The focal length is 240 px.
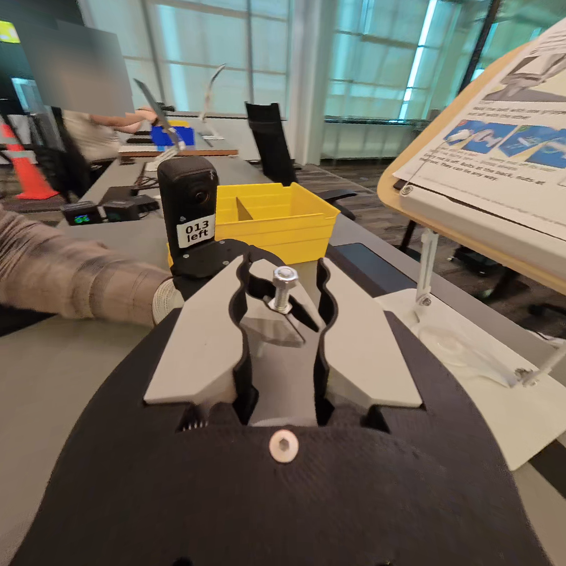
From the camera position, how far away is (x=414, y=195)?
246 mm

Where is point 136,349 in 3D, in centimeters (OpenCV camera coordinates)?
(-4.6, 2.1, 7.5)

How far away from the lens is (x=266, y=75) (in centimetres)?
433.7

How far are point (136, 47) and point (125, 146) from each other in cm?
344.3

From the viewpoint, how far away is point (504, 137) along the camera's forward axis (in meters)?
0.233

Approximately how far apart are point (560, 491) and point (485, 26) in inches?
72.10

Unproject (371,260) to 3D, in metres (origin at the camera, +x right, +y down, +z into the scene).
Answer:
(0.183, -0.047, 0.493)

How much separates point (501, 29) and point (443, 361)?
21.873 ft

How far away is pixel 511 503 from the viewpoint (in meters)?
0.045

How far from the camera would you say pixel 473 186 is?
22.8 centimetres

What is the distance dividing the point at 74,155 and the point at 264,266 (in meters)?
2.006

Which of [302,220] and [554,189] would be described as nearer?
[554,189]

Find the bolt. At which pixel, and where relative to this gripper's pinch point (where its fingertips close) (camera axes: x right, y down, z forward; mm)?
(283, 291), offset (0, 20, 13)

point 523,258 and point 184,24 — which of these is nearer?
point 523,258

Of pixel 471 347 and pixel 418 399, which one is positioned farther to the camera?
pixel 471 347

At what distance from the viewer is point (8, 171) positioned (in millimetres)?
3545

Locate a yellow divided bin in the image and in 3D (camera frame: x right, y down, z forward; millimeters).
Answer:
[275, 220], at (-12, -101, 385)

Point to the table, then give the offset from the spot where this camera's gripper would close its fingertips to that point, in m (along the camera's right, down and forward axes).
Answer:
(76, 383), offset (-0.219, 0.121, 0.099)

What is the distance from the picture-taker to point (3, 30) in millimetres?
2222

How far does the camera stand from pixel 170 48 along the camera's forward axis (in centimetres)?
370.9
